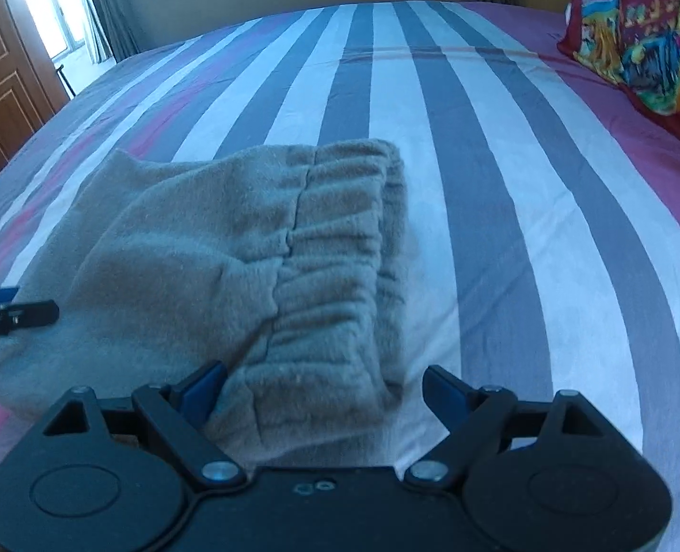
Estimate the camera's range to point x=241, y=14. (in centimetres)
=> It's about 134.4 cm away.
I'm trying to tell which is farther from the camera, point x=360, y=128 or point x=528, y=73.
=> Point x=528, y=73 is further away.
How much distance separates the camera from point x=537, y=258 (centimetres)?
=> 19.1 cm.
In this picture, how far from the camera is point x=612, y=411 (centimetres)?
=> Maybe 12.9 cm.
